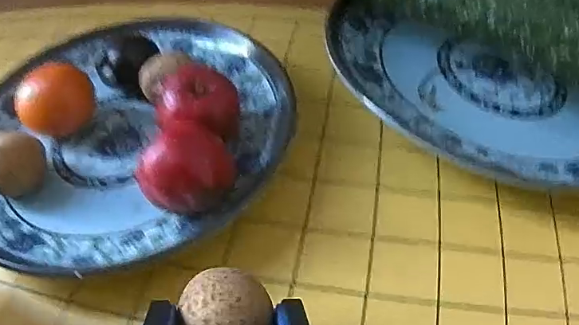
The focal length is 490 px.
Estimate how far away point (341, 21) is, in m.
0.22
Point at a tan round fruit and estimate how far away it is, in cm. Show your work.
Position in the image: (225, 306)
Opposite edges: (181, 316), (272, 316)
Apparent size = 272 − 181 = 91 px
True size ≈ 2.2 cm
Distance = focal length × true size ÷ apparent size = 490 × 2.2 ÷ 91 = 11.8 cm
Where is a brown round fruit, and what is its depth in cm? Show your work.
Position in the image: (163, 64)
Opposite edges: (141, 91), (178, 51)
Apparent size = √((178 − 141)² + (91 − 51)²) = 54 px
True size ≈ 2.3 cm
Distance = focal length × true size ÷ apparent size = 490 × 2.3 ÷ 54 = 20.9 cm
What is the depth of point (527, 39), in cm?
16.6
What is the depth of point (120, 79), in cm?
20.6
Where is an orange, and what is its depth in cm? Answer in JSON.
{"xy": [57, 93], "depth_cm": 18.6}
